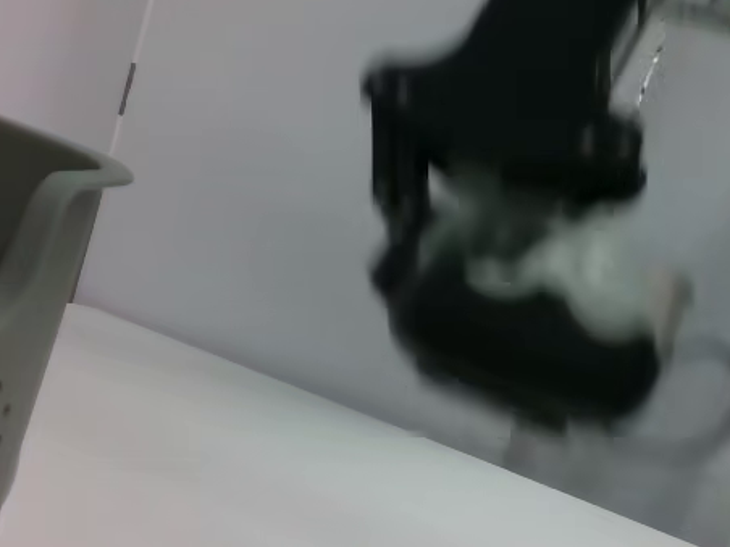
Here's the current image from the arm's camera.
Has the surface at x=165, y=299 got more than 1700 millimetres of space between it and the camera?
no
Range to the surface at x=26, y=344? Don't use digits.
two hundred ninety-six millimetres
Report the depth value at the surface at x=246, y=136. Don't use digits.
eight hundred forty-one millimetres
